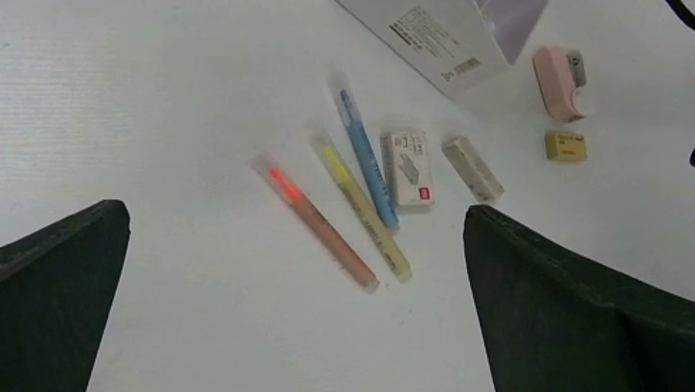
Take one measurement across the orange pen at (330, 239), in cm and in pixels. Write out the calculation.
Real size: about 11.7 cm
Edges: (258, 157), (374, 288)
Apparent size = sqrt((374 - 258)^2 + (288 - 157)^2) = 175 px
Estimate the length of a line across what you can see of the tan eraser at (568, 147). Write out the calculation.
Real size: about 3.6 cm
Edges: (544, 147), (586, 147)
Apparent size = 586 - 544 = 42 px
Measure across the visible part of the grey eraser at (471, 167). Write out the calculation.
Real size: about 5.7 cm
Edges: (450, 138), (495, 200)
Apparent size = sqrt((495 - 450)^2 + (200 - 138)^2) = 77 px
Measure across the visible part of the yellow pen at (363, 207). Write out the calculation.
Real size: about 11.8 cm
Edges: (316, 134), (408, 278)
Apparent size = sqrt((408 - 316)^2 + (278 - 134)^2) = 171 px
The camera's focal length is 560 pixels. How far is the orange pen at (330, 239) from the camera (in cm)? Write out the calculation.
Depth = focal length * real size / apparent size = 560 * 11.7 / 175 = 37.4 cm
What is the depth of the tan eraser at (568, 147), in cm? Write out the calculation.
Depth = focal length * real size / apparent size = 560 * 3.6 / 42 = 48.0 cm
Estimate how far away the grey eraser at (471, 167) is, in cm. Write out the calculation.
Depth = focal length * real size / apparent size = 560 * 5.7 / 77 = 41.5 cm
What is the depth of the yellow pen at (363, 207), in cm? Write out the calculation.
Depth = focal length * real size / apparent size = 560 * 11.8 / 171 = 38.6 cm
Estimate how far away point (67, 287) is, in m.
0.115
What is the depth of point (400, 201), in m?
0.384
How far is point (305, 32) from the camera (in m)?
0.405
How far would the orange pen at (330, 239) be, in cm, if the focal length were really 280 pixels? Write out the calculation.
Depth = focal length * real size / apparent size = 280 * 11.7 / 175 = 18.7 cm
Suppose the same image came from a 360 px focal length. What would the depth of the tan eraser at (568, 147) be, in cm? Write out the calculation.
Depth = focal length * real size / apparent size = 360 * 3.6 / 42 = 30.9 cm
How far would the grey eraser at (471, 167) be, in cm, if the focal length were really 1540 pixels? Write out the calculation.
Depth = focal length * real size / apparent size = 1540 * 5.7 / 77 = 114.0 cm
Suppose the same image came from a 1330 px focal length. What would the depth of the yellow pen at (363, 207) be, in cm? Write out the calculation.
Depth = focal length * real size / apparent size = 1330 * 11.8 / 171 = 91.8 cm
